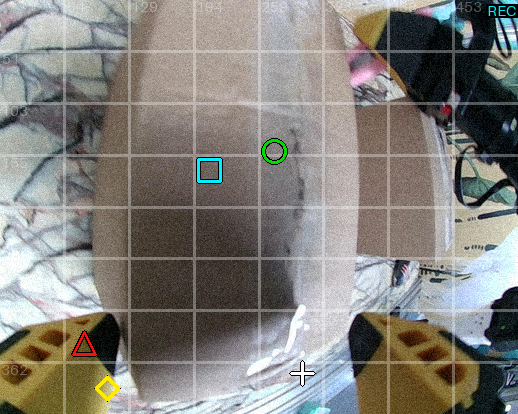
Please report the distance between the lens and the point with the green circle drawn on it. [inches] 4.1
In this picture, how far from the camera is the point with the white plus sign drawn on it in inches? 14.3
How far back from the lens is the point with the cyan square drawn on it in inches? 3.4
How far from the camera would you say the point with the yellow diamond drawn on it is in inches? 2.8
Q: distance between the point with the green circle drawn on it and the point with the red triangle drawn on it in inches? 3.9
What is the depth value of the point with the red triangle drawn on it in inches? 2.6
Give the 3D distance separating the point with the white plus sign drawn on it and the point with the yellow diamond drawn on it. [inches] 15.6
